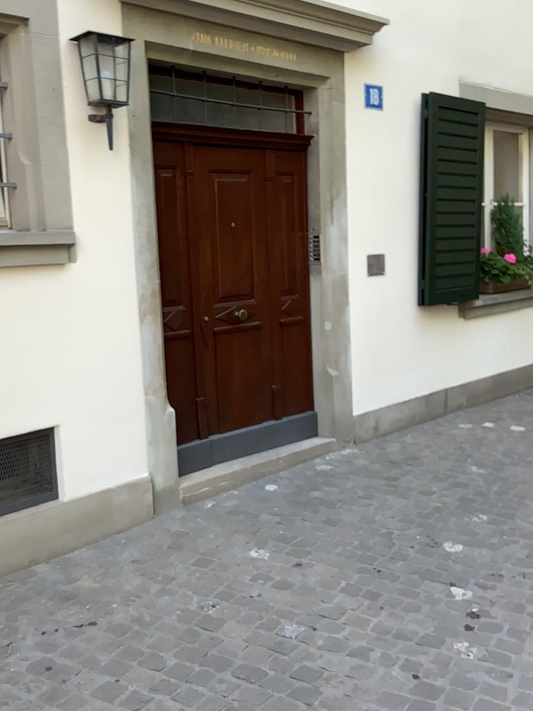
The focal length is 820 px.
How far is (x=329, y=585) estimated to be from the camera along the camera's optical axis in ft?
11.4

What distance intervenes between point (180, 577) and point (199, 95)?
2636mm

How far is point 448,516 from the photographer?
4223mm

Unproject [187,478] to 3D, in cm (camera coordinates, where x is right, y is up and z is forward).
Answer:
(-45, -69, 465)

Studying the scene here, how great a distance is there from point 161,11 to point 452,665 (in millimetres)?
3329

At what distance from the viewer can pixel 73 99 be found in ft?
12.4

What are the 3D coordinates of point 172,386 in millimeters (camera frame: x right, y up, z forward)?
(-530, -174, 4611)

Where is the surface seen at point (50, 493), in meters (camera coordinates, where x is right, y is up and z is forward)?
(-1.04, -0.66, 3.91)

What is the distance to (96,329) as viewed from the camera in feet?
13.1

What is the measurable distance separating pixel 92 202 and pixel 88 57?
70 centimetres

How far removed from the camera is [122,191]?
4.06m

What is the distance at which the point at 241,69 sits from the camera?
4.64m

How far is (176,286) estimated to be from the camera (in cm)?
459

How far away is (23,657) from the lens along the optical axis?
9.62 feet

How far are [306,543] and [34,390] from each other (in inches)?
57.4

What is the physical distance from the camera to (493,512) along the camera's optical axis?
4268 mm
